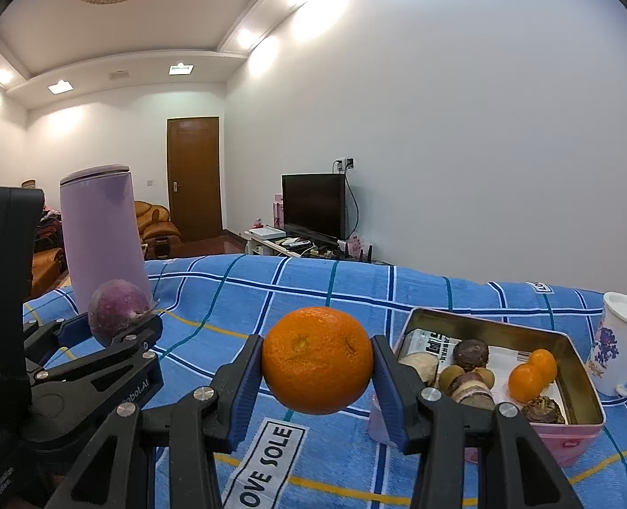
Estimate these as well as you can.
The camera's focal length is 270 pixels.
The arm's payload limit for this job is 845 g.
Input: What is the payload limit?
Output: 845 g
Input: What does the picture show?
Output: A black gripper holds an orange over a blue striped cloth in a room with a television and a brown door.
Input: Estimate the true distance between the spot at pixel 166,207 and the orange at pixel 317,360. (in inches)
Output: About 180.0 inches.
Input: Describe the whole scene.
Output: A black two-fingered gripper holds an orange above a surface covered with a blue striped cloth. On the right are a box holding small orange fruits and other roundish items, and a white mug with a floral pattern; on the left are a tall purple tumbler and a round purple vegetable beside a second black gripper-like mechanism. Behind them is a room with white walls, a brown door, brown leather seating and a television on a stand.
